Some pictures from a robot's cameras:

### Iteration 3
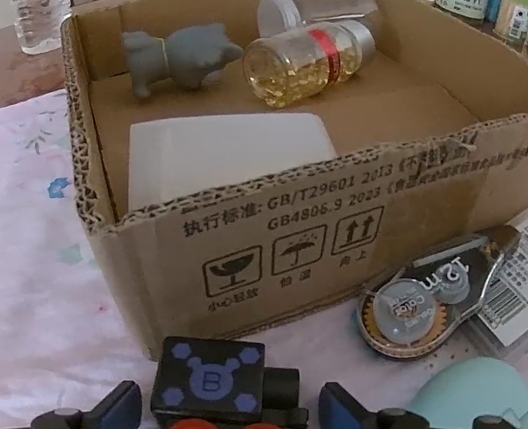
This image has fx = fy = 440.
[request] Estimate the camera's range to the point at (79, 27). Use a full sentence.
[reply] The distance from the camera to the point at (79, 27) is 28 cm.

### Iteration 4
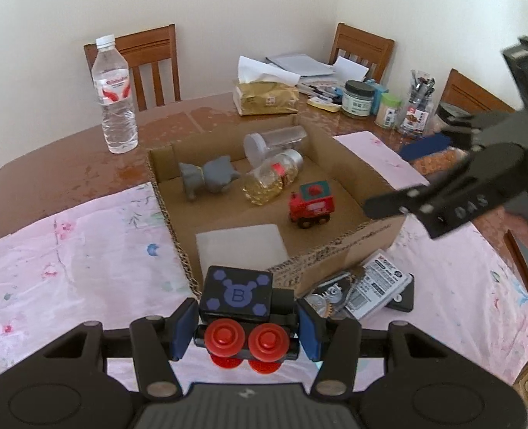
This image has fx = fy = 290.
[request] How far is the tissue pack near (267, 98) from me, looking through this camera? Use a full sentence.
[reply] The distance between the lens and the tissue pack near (267, 98) is 58 cm.

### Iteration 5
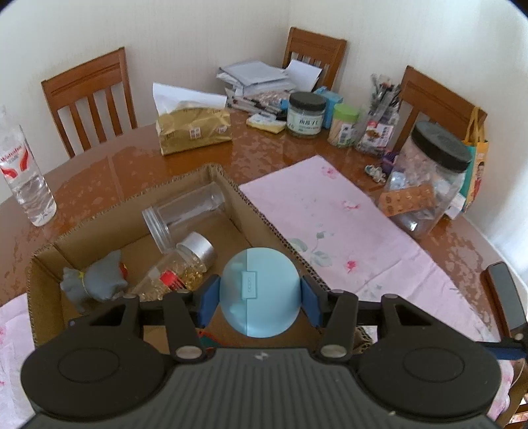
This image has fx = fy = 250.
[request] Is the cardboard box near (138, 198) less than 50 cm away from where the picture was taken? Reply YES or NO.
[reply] YES
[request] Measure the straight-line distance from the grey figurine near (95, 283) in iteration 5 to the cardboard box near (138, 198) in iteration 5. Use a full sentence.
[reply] The distance separating the grey figurine near (95, 283) in iteration 5 and the cardboard box near (138, 198) in iteration 5 is roughly 10 cm.
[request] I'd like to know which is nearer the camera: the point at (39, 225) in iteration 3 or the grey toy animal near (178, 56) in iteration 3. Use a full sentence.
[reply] Weighing the point at (39, 225) in iteration 3 against the grey toy animal near (178, 56) in iteration 3 for camera distance, the nearer is the point at (39, 225) in iteration 3.

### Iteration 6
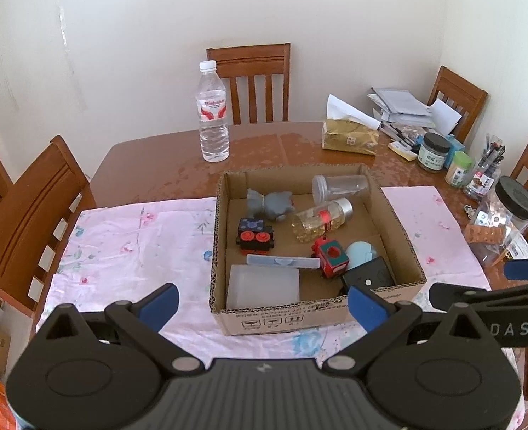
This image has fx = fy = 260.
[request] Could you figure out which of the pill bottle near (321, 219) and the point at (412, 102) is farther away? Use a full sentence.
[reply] Of the pill bottle near (321, 219) and the point at (412, 102), the one sitting further away is the point at (412, 102).
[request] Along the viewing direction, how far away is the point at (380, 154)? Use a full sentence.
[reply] From the lens, the point at (380, 154) is about 60 cm away.
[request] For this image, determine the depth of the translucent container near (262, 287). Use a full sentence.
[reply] The camera is separated from the translucent container near (262, 287) by 30 cm.
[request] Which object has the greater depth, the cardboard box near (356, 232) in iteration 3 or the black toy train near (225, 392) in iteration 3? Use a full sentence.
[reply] Depth comparison of the cardboard box near (356, 232) in iteration 3 and the black toy train near (225, 392) in iteration 3: the farther is the cardboard box.
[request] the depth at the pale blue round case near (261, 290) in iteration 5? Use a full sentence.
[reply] Measured from the camera, the pale blue round case near (261, 290) in iteration 5 is 14 cm away.
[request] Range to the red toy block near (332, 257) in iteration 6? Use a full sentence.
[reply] The distance from the camera to the red toy block near (332, 257) in iteration 6 comes out to 33 cm.
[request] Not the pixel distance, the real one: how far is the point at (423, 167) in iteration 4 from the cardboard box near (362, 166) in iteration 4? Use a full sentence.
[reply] The distance from the point at (423, 167) in iteration 4 to the cardboard box near (362, 166) in iteration 4 is 22 cm.
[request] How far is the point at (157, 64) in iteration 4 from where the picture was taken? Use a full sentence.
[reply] The point at (157, 64) in iteration 4 is at a depth of 105 cm.
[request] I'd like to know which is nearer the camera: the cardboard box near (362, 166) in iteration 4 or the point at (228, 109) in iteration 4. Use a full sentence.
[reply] When the cardboard box near (362, 166) in iteration 4 and the point at (228, 109) in iteration 4 are compared by distance to the camera, the closer is the cardboard box near (362, 166) in iteration 4.
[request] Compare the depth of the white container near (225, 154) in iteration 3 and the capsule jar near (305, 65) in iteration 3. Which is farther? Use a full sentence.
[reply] Comparing the white container near (225, 154) in iteration 3 with the capsule jar near (305, 65) in iteration 3, the object at greater depth is the capsule jar.
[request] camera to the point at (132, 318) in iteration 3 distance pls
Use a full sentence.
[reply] Measured from the camera, the point at (132, 318) in iteration 3 is 14 cm away.
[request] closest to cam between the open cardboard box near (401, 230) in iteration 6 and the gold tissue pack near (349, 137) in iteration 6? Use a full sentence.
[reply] Of the two, the open cardboard box near (401, 230) in iteration 6 and the gold tissue pack near (349, 137) in iteration 6, the one nearest the camera is the open cardboard box.
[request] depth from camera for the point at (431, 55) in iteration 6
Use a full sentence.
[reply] The point at (431, 55) in iteration 6 sits 110 cm from the camera.
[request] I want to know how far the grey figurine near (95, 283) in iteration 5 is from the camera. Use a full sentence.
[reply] The z-distance from the camera to the grey figurine near (95, 283) in iteration 5 is 19 cm.
